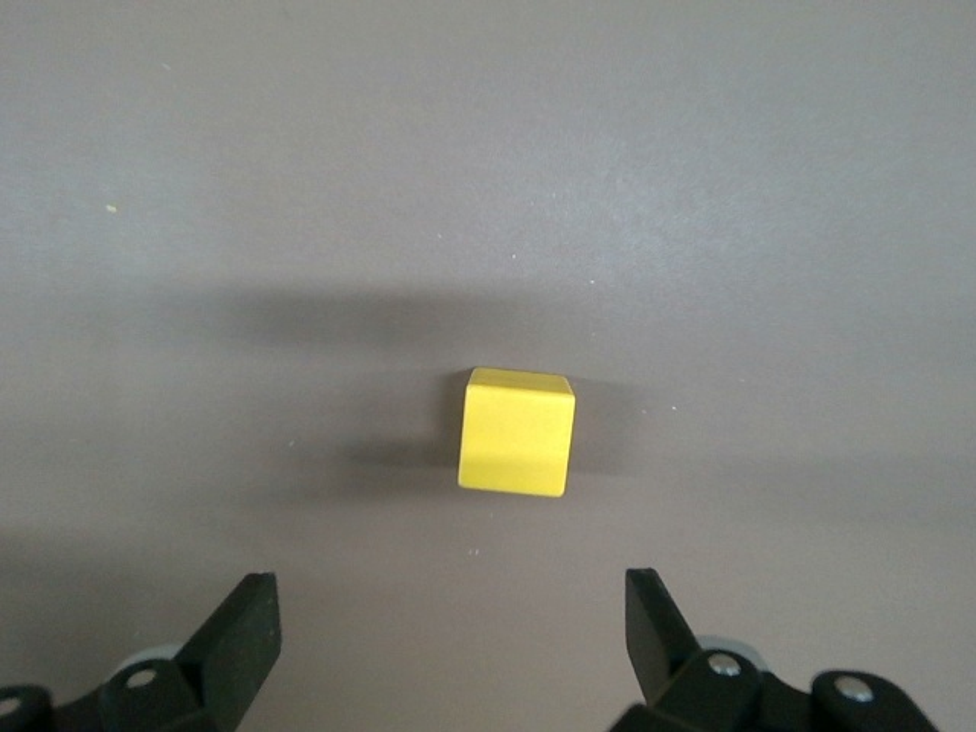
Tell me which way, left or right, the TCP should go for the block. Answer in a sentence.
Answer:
Relative to my fingers, the block is on my right.
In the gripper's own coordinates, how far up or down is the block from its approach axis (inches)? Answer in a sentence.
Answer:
To bring the jaws onto the block vertically in the wrist view, the gripper should travel 0.7 inches up.
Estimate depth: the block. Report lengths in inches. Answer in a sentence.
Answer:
Seen from the camera, the block lies at a depth of 10.7 inches.
